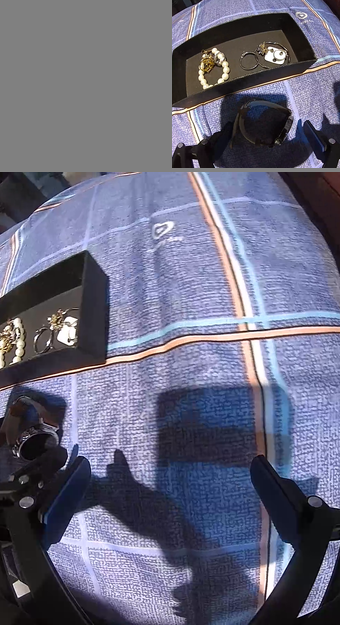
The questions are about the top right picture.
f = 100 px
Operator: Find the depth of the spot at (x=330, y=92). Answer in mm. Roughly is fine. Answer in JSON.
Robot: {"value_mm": 127}
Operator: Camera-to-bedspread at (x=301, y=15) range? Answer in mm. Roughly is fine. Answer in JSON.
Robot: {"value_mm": 163}
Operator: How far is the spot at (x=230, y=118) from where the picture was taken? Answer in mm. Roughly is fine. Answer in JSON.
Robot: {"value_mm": 124}
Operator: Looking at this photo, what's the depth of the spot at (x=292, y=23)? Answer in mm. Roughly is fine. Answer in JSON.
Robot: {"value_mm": 120}
